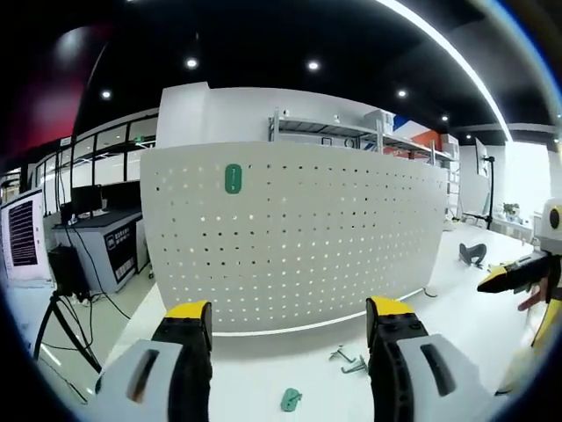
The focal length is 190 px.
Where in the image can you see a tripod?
(55,303)

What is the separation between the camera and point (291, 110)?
2.57 meters

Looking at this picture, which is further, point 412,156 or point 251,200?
point 412,156

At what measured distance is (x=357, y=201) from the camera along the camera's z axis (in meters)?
0.32

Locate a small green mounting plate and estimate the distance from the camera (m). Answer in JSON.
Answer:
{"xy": [232, 178], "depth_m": 0.268}

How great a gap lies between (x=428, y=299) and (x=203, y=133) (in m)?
2.78

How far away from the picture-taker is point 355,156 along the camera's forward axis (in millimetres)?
301

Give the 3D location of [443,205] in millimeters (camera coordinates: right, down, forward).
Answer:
(452, -29, 388)

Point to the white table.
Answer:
(262,377)

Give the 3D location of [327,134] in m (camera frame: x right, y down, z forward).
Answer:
(0.668, -1.277, 2.711)

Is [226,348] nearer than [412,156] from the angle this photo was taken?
Yes

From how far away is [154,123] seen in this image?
2.50m

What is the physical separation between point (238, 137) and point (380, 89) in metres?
2.68

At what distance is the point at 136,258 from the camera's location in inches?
67.76

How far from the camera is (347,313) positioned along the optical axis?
372 millimetres

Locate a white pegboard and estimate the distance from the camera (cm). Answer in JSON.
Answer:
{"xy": [299, 237], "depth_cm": 30.8}

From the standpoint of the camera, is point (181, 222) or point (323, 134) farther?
point (323, 134)

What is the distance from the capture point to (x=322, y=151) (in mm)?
288

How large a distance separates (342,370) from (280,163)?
0.37m

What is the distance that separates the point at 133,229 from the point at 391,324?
2.49 meters

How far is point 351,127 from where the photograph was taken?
2237 millimetres
